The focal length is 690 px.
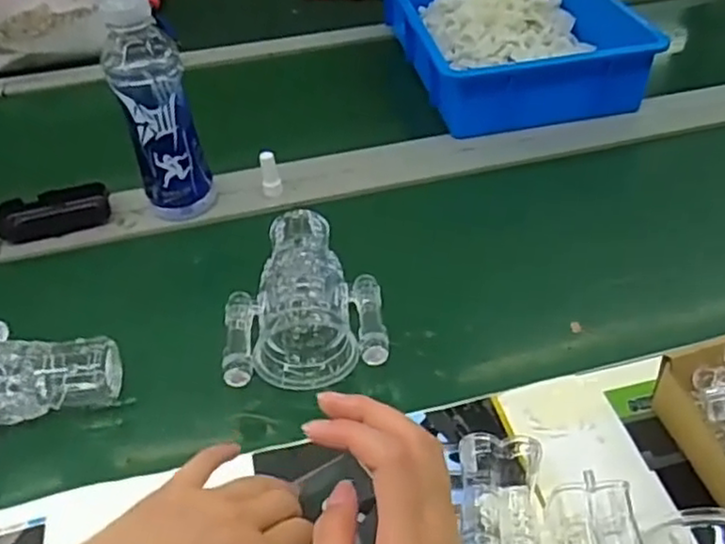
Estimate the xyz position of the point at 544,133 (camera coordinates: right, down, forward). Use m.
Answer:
(0.219, -0.166, 0.819)

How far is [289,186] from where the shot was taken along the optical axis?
761 millimetres

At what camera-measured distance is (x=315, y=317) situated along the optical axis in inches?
22.15

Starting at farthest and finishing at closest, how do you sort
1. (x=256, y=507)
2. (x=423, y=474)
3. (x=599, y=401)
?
1. (x=599, y=401)
2. (x=256, y=507)
3. (x=423, y=474)

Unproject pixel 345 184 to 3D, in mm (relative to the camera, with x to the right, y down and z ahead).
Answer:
(-18, -96, 765)

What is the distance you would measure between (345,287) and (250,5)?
75.3cm

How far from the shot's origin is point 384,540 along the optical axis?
0.935ft

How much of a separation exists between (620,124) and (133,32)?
551mm

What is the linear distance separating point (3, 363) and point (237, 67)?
0.557m

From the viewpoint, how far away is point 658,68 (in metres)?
1.490

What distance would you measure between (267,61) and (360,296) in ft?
1.681

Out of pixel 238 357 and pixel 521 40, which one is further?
pixel 521 40

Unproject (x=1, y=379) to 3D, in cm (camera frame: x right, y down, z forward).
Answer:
(-26.3, 7.9, 52.4)

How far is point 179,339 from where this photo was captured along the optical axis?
813 mm

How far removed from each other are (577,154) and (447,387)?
41.8 cm

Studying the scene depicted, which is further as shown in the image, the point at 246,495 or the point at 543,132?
the point at 543,132

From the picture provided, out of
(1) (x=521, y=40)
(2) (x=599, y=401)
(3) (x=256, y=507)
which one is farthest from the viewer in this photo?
(1) (x=521, y=40)

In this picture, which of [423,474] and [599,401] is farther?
[599,401]

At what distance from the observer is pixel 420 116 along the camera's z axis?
101.4cm

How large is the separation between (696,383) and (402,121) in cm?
63.5

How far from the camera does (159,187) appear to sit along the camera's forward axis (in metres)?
0.706

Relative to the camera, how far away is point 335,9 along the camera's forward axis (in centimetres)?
115.0

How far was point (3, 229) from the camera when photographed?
2.387ft
